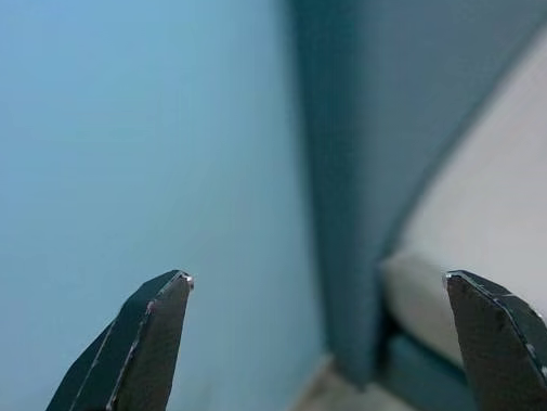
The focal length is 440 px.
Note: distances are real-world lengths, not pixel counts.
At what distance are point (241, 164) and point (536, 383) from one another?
385 mm

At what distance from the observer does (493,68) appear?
2.534ft

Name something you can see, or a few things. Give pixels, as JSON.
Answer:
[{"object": "light blue wall", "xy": [101, 115]}, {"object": "blue upholstered headboard", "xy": [373, 115]}, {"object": "pale mattress", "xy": [523, 202]}]

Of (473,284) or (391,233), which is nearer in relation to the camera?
(473,284)

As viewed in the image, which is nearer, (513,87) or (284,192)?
(284,192)

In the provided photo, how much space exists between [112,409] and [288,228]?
501 millimetres

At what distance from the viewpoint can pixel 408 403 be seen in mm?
819

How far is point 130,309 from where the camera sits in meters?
0.086

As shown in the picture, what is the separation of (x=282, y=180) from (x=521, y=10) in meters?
0.585

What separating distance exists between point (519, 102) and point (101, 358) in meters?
0.916

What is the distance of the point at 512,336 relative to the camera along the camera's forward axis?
79mm

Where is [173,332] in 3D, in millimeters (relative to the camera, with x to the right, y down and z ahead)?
(-22, 28, 99)

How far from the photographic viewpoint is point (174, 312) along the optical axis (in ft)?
0.328

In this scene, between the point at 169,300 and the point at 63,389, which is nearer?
the point at 63,389

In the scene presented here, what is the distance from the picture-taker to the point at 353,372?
828 millimetres

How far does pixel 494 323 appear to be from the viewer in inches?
3.37

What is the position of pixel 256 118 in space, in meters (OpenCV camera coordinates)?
(-0.016, -0.084, 0.433)

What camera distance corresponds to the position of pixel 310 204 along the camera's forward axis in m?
0.583
